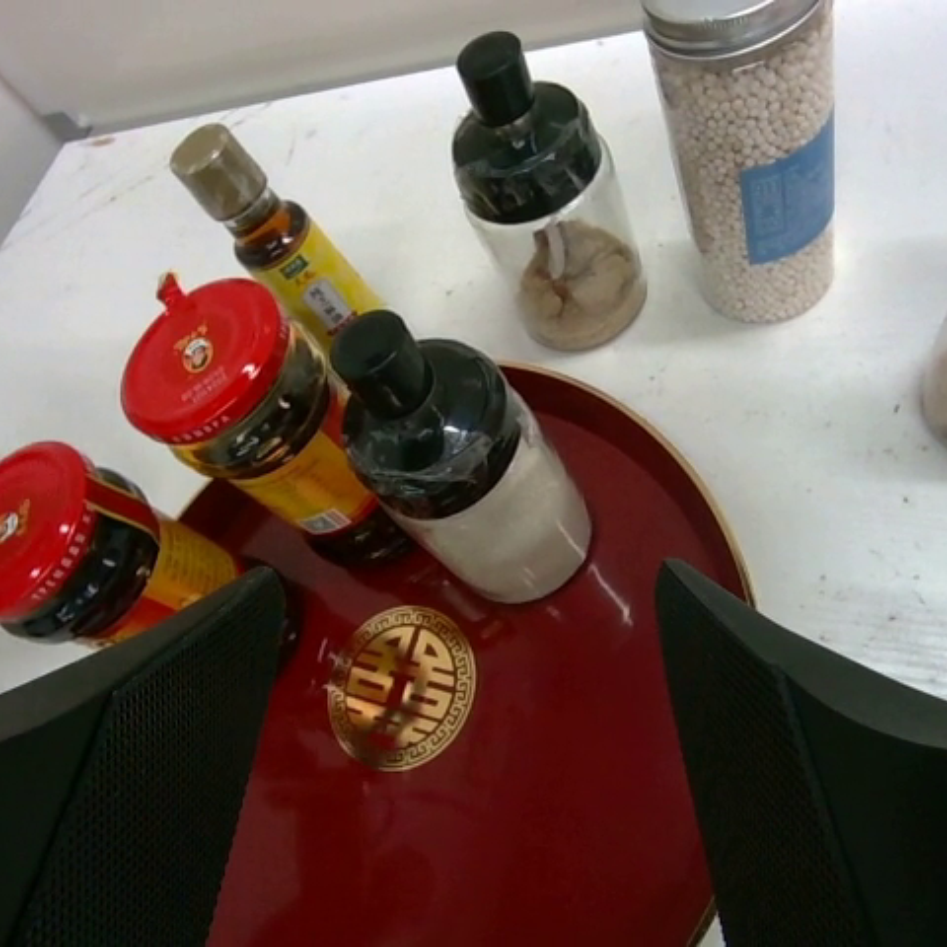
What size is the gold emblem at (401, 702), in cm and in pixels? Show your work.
Actual size ≈ 6.8 cm
Endpoints: (401, 608), (401, 770)
Apparent size = 770 - 608 = 162 px
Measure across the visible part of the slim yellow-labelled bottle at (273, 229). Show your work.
Actual size ≈ 3.4 cm
Endpoints: (240, 258), (300, 207)
Apparent size = √((300 - 240)² + (258 - 207)²) = 79 px
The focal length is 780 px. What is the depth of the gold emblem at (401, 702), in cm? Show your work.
Distance = focal length · actual size / apparent size = 780 · 6.8 / 162 = 32.7 cm
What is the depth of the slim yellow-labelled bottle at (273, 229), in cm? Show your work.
Distance = focal length · actual size / apparent size = 780 · 3.4 / 79 = 33.6 cm
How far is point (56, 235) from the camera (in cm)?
63.0
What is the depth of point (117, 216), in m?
0.61
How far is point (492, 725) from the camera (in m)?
0.31
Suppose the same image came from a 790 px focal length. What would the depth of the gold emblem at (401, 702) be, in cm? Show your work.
Distance = focal length · actual size / apparent size = 790 · 6.8 / 162 = 33.2 cm
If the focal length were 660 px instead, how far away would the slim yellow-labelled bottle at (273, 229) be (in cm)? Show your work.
Distance = focal length · actual size / apparent size = 660 · 3.4 / 79 = 28.4 cm
